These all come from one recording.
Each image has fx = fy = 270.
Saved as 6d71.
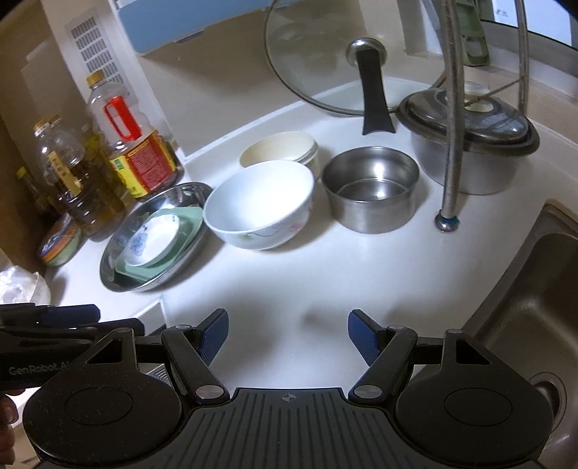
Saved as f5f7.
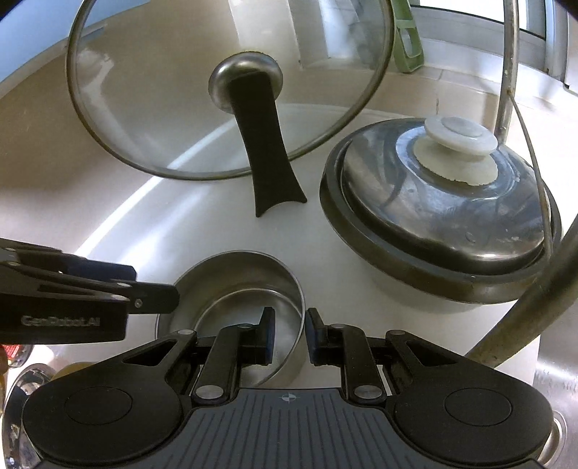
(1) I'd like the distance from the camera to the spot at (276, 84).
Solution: 206 mm
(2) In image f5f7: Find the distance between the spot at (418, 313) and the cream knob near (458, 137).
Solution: 136 mm
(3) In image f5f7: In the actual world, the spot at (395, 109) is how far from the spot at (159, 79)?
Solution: 320 mm
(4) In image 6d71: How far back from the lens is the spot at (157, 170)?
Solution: 473 mm
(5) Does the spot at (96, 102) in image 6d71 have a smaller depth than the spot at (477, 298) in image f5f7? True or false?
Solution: false
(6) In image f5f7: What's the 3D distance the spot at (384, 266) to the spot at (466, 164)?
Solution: 95 mm
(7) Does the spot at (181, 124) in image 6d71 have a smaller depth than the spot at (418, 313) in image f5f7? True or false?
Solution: false
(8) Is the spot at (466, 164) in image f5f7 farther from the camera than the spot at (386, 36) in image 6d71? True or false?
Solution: false
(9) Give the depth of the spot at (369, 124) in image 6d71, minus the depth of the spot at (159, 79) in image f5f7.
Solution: 147 mm
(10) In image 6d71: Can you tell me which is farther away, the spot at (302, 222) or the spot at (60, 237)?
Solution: the spot at (60, 237)
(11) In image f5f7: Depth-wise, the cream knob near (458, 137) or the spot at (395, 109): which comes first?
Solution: the cream knob near (458, 137)
